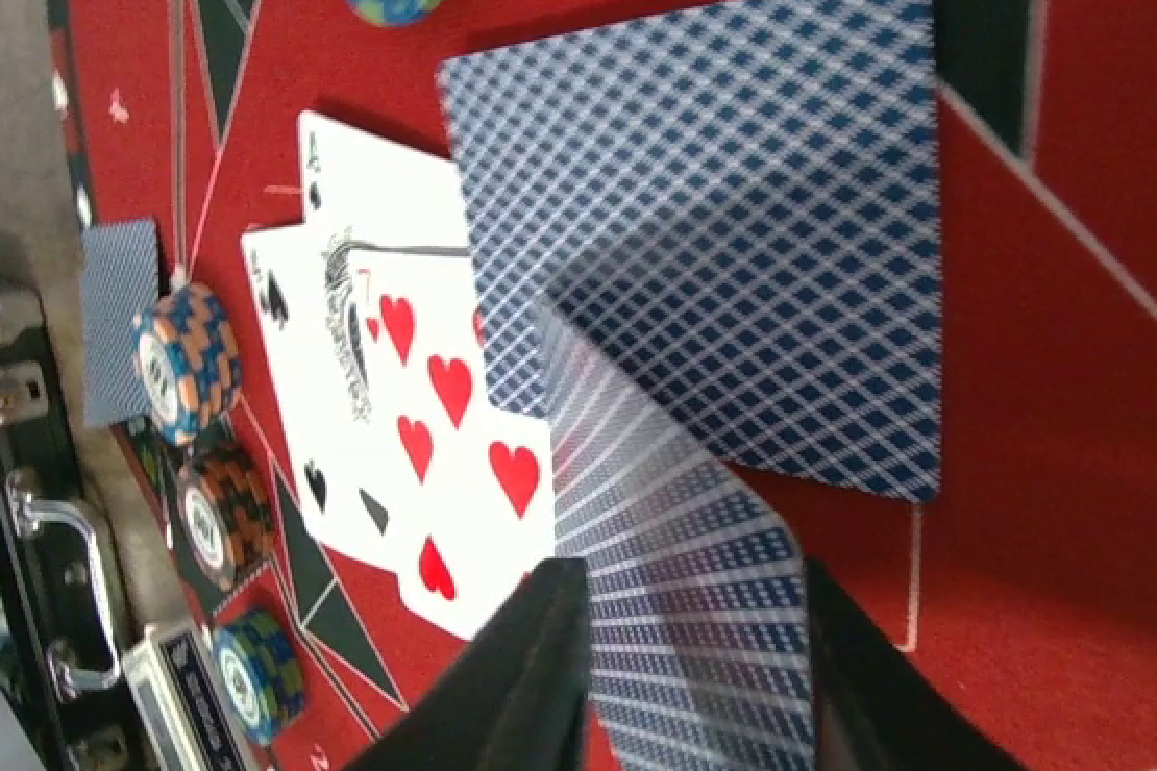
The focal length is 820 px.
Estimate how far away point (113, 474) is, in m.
0.37
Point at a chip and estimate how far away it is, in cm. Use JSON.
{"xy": [253, 649], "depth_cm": 24.9}
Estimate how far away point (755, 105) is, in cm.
10.2
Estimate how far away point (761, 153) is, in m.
0.10
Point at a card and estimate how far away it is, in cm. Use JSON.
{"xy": [349, 492], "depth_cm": 20.2}
